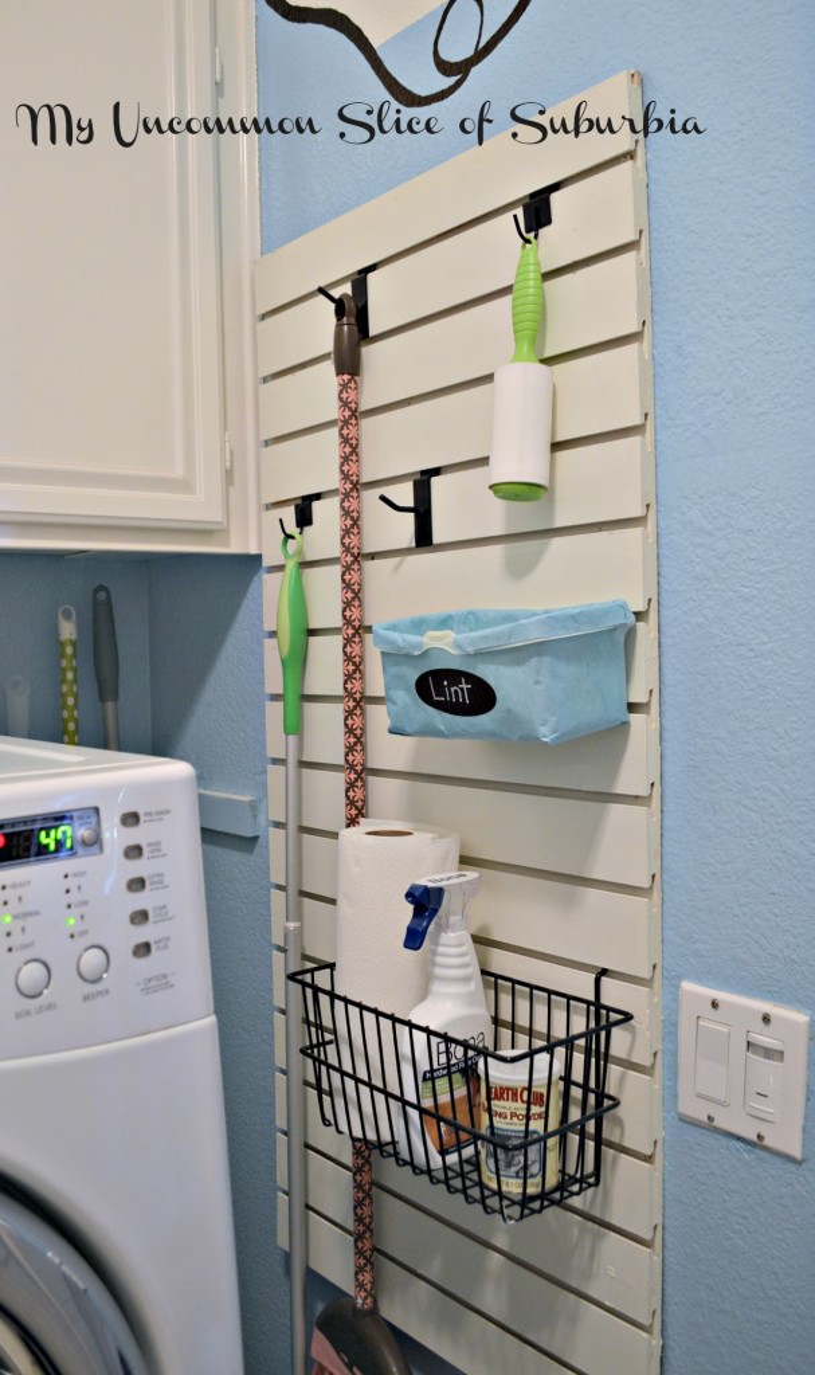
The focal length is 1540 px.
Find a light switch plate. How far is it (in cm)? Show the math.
Location: (744, 1068)
Endpoints: (697, 983), (796, 1159)
Apparent span = sqrt((796 - 697)**2 + (1159 - 983)**2) = 202 px
Real span ~ 16.2 cm
Depth = focal length * real span / apparent span = 1540 * 16.2 / 202 = 123.5 cm
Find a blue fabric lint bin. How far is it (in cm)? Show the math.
Location: (506, 673)
Endpoints: (386, 678), (625, 668)
Apparent span = sqrt((625 - 386)**2 + (678 - 668)**2) = 239 px
Real span ~ 19.6 cm
Depth = focal length * real span / apparent span = 1540 * 19.6 / 239 = 126.3 cm
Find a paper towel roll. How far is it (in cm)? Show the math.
Location: (379, 962)
Endpoints: (359, 1135), (392, 821)
Apparent span = sqrt((392 - 359)**2 + (1135 - 821)**2) = 316 px
Real span ~ 28.1 cm
Depth = focal length * real span / apparent span = 1540 * 28.1 / 316 = 136.9 cm
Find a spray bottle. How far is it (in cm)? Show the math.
Location: (445, 1018)
Endpoints: (435, 1168), (450, 874)
Apparent span = sqrt((450 - 435)**2 + (1168 - 874)**2) = 294 px
Real span ~ 25.0 cm
Depth = focal length * real span / apparent span = 1540 * 25.0 / 294 = 131.0 cm
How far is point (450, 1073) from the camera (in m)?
1.28
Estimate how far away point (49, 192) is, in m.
1.53
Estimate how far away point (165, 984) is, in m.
1.22
